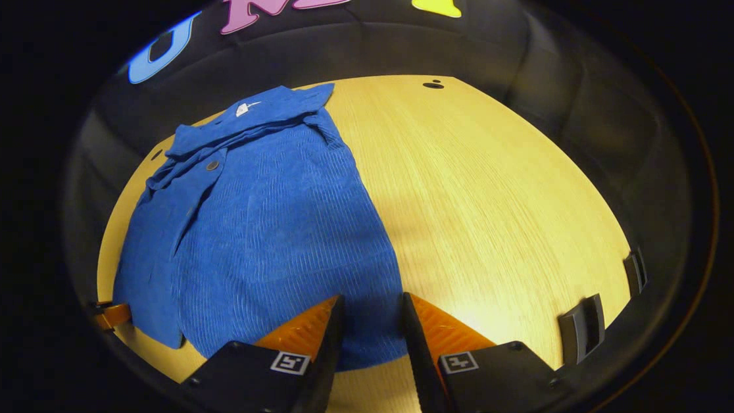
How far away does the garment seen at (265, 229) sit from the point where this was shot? ~181 millimetres.
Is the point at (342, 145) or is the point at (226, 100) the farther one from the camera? The point at (226, 100).
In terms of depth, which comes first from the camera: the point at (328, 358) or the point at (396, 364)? The point at (328, 358).
